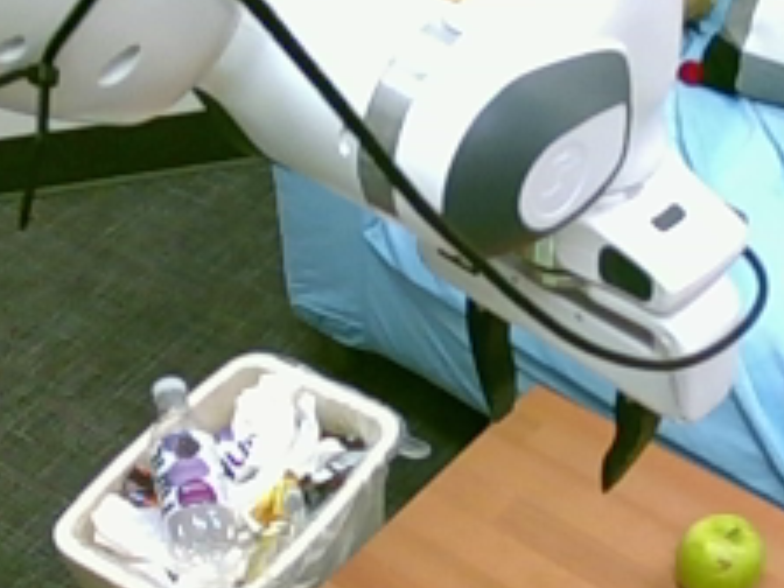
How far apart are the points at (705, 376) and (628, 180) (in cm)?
11.1
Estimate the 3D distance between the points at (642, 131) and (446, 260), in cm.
17.8
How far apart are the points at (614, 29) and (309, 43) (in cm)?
13.2
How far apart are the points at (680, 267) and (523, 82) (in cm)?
14.6
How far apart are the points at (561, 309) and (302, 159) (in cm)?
18.5
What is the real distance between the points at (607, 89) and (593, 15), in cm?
3.3
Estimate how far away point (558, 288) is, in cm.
74.4
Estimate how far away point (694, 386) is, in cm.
70.6
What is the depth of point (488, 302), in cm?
81.0
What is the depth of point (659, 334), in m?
0.705
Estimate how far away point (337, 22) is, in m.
0.594
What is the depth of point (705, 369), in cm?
70.4
